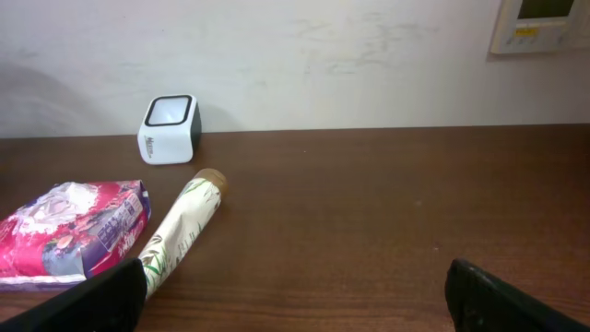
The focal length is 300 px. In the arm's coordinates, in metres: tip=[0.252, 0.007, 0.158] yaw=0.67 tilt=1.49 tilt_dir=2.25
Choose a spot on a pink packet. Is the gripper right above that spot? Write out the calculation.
Pink packet: at (68, 235)
Going straight down, the gripper lands: below the picture
Error right in the picture ≈ -0.220 m
Error up in the picture ≈ 0.145 m
Picture right, in the arm's axes = (cos(yaw), sin(yaw)) = (cos(0.67), sin(0.67)) = (0.784, 0.621)
Picture up, in the arm's axes = (-sin(yaw), cos(yaw)) = (-0.621, 0.784)
Move = error right × picture right + error up × picture up = -0.220 × (0.784, 0.621) + 0.145 × (-0.621, 0.784) = (-0.263, -0.023) m
New position = tip + move = (0.252, 0.007) + (-0.263, -0.023) = (-0.011, -0.016) m
Length of the move = √((-0.263)² + (-0.023)²) = 0.264 m
Lined up (within 0.02 m)? 0.264 ≥ 0.02, so no
